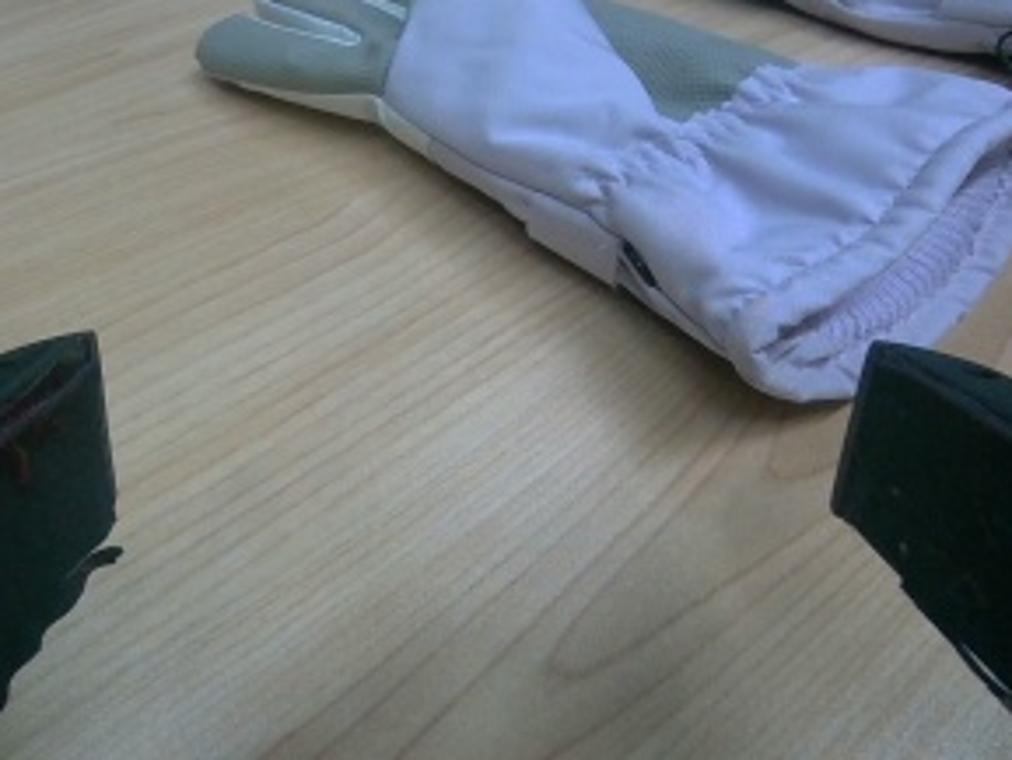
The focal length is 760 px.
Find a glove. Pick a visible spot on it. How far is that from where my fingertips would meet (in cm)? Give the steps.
Where the fingertips would meet: pixel (467, 390), depth ≈ 11.4 cm
Glove: pixel (796, 208), depth ≈ 16.2 cm
Forward = object depth - fingertip depth = 16.2 - 11.4 = 4.8 cm
Right of the fingertips ≈ 7.5 cm
Down from the fingertips ≈ -3.6 cm
Total distance = √(forward² + right² + down²) = √(4.8² + 7.5² + (-3.6)²) = 9.6 cm
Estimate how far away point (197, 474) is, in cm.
15.2
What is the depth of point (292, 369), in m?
0.172
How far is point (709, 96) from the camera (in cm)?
20.0
